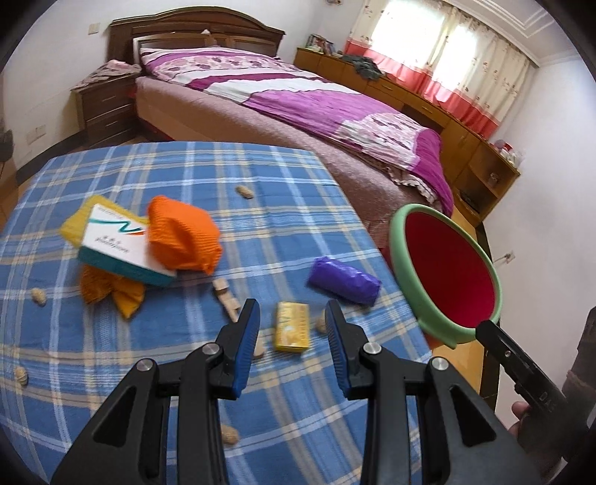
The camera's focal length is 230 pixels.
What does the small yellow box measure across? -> 3.0 centimeters.
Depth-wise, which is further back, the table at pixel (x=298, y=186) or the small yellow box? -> The table.
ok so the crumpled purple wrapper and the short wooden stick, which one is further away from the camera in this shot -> The crumpled purple wrapper.
